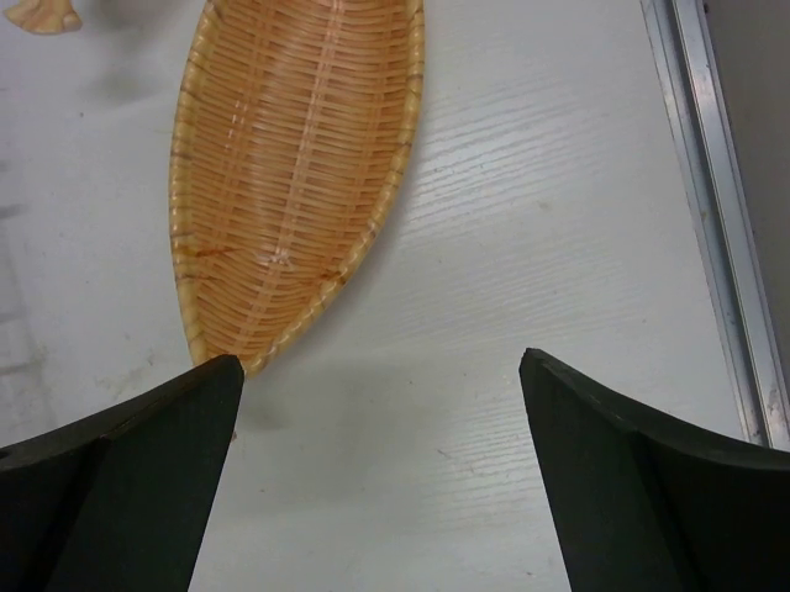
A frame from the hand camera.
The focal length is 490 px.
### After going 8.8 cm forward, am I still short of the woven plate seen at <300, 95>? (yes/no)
yes

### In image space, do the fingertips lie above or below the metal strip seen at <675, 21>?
The fingertips appear below the metal strip seen at <675, 21> in the photo.

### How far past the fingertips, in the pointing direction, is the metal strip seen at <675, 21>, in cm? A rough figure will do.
Ignoring sideways offset, the metal strip seen at <675, 21> is ahead of the fingertips along the tool axis by 18 cm.

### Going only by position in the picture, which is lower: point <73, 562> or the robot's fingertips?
Point <73, 562> is lower in the picture.

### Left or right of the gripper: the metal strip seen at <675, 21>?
To reach the metal strip seen at <675, 21>, the hand has to go right.

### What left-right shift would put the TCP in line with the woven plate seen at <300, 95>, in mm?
The horizontal offset in the image from the tool tip to the woven plate seen at <300, 95> is 40 mm left.

